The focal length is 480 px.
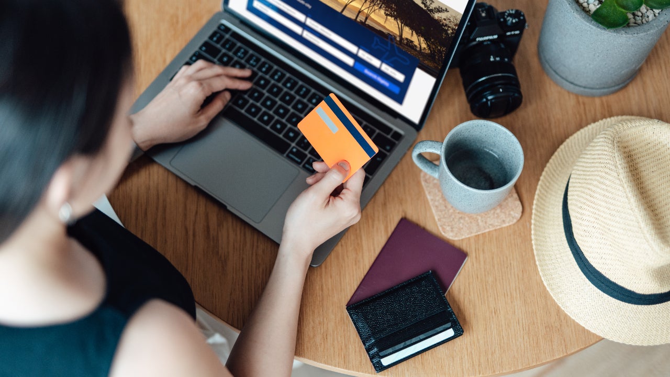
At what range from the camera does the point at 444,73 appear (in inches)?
26.5

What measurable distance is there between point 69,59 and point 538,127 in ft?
2.20

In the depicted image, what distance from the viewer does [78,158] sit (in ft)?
1.41

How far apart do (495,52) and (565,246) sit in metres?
0.31

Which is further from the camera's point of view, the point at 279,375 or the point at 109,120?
the point at 279,375

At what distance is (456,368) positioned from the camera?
2.15 ft

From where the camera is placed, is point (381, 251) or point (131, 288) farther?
point (381, 251)

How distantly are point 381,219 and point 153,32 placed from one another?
1.76ft

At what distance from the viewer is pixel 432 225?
73cm

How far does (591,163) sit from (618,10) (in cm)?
21

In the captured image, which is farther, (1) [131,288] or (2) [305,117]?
(2) [305,117]

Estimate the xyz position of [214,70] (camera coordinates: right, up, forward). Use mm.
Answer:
(-198, 193, 791)

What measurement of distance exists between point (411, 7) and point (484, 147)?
0.22m

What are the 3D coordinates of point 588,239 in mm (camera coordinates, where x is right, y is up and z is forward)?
(306, -62, 580)

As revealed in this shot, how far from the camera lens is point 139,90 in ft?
2.71

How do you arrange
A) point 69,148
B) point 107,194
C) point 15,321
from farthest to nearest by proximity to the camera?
point 107,194 > point 15,321 > point 69,148

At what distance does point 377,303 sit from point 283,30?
46 centimetres

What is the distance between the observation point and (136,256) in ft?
2.16

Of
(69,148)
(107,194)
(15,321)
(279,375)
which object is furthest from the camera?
(107,194)

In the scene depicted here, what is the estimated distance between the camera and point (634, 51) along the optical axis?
0.67m

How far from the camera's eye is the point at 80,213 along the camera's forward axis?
1.66 ft

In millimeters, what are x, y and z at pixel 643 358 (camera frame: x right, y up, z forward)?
(674, -373, 1050)

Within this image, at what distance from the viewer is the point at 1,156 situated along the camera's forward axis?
0.38m
